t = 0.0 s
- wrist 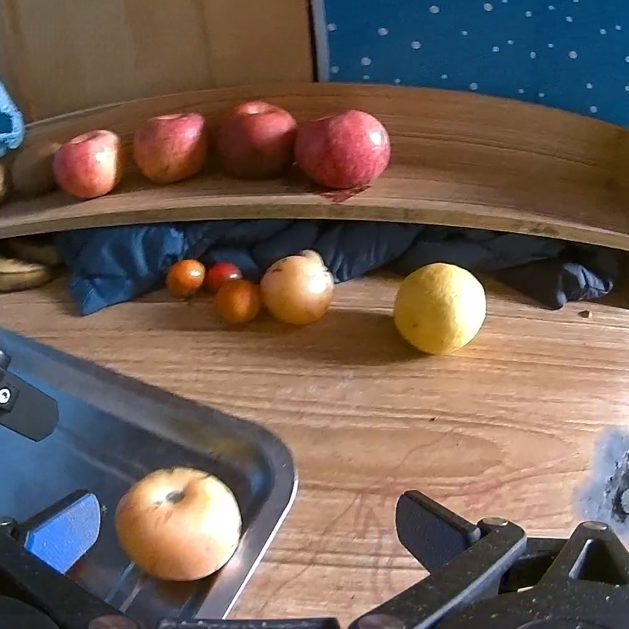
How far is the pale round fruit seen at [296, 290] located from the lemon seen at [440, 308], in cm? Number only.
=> 9.1
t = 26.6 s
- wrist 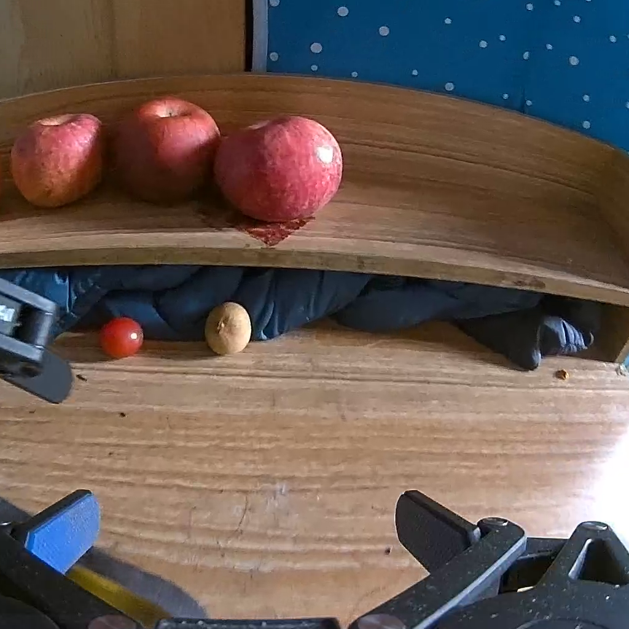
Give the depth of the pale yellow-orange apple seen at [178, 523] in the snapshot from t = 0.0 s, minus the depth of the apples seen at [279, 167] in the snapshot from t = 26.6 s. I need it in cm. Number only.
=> -4.3
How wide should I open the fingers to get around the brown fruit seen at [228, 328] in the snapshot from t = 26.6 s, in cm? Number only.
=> 2.7
